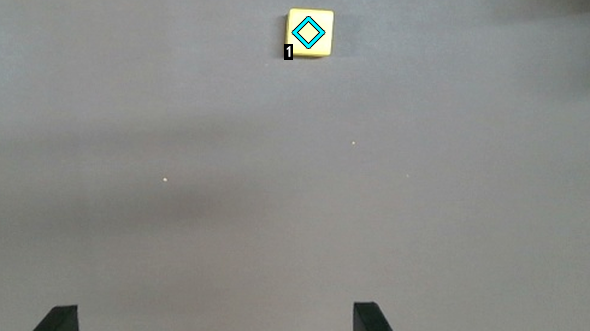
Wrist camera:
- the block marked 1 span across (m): 0.056
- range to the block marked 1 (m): 0.531
